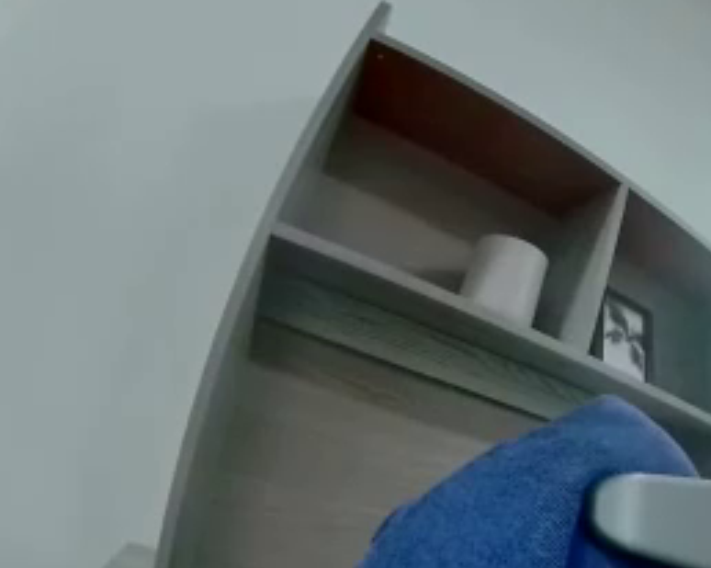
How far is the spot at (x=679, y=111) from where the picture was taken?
Depth: 663 mm.
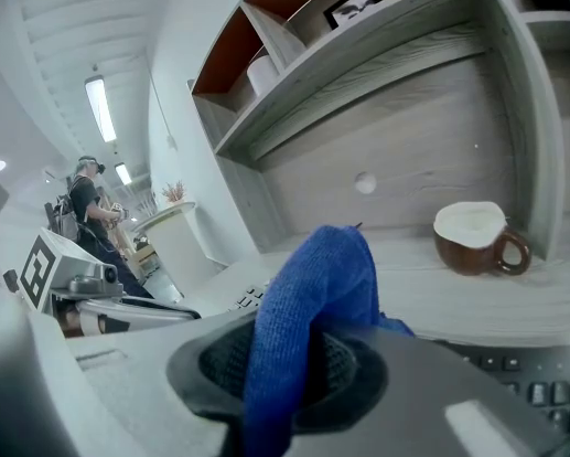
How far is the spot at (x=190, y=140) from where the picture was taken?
Depth: 947 mm.
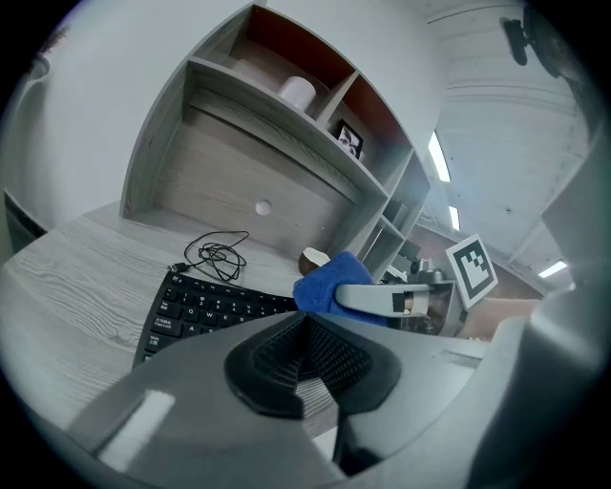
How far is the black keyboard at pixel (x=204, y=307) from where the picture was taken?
Depth: 133 mm.
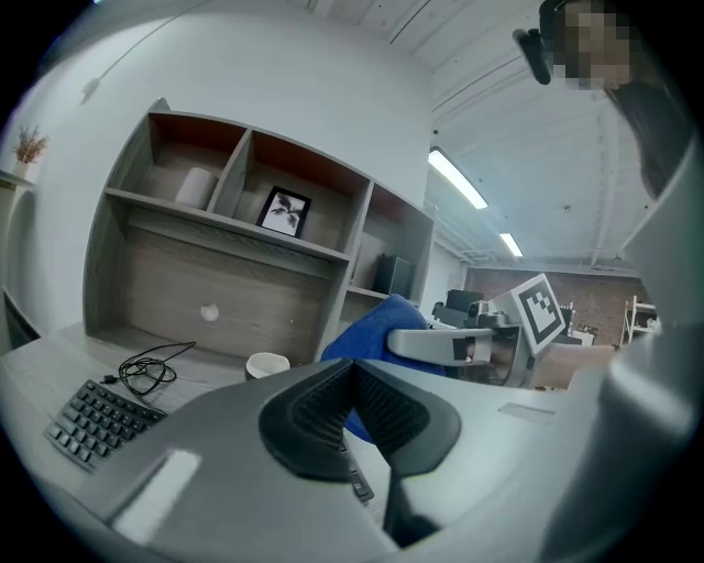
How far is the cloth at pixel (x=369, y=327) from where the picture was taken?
Depth: 167 mm.
